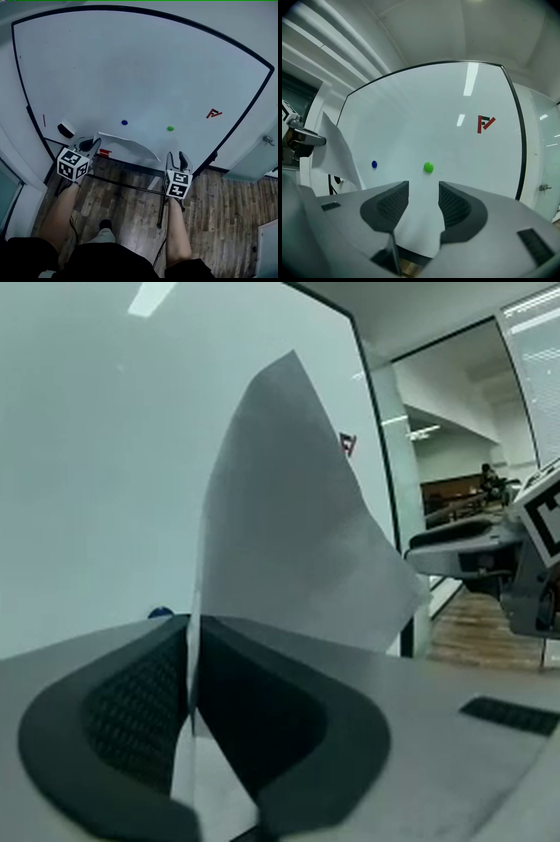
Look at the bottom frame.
### Estimate the true distance between pixel [190, 376] and pixel [318, 328].
Around 0.340 m.

### depth check: pixel [449, 452] vs pixel [318, 328], which is farther
That would be pixel [449, 452].

### Which is farther out, pixel [122, 619] or pixel [442, 380]?
The more distant is pixel [442, 380].

### Pixel [397, 359] to pixel [173, 288], how far?
Roughly 2.699 m.

### Could you estimate how far pixel [190, 376] is from the camera?
About 0.286 m.

